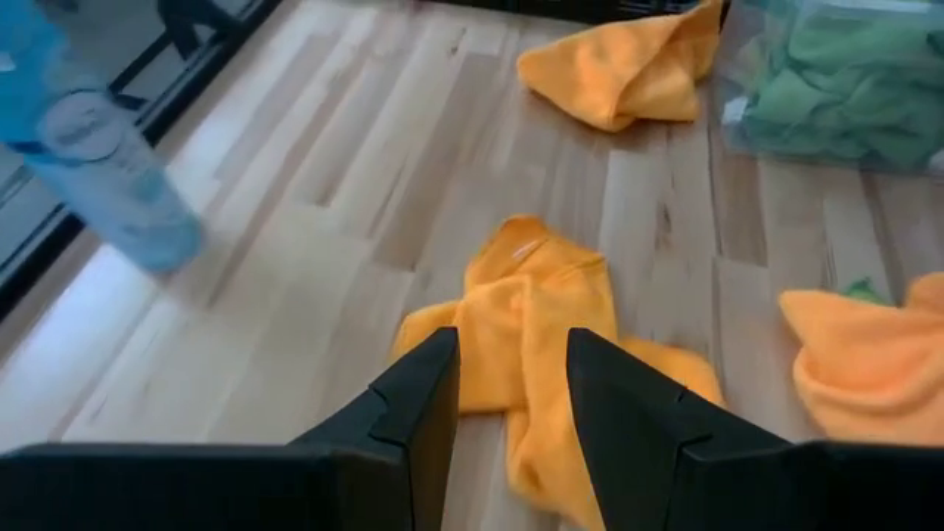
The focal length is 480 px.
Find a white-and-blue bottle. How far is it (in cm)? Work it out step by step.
Pixel: (77, 139)
Edge pixels: (39, 176), (120, 110)
Apparent size = sqrt((120 - 39)^2 + (176 - 110)^2) = 104 px
Physical size: about 5.8 cm
Distance = focal length * physical size / apparent size = 480 * 5.8 / 104 = 26.8 cm
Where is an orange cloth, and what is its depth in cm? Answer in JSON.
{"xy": [617, 73], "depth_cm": 44.1}
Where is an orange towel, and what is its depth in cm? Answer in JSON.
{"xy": [870, 360], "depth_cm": 28.0}
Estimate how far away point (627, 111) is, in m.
0.44
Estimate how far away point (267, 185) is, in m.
0.41
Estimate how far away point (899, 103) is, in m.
0.38
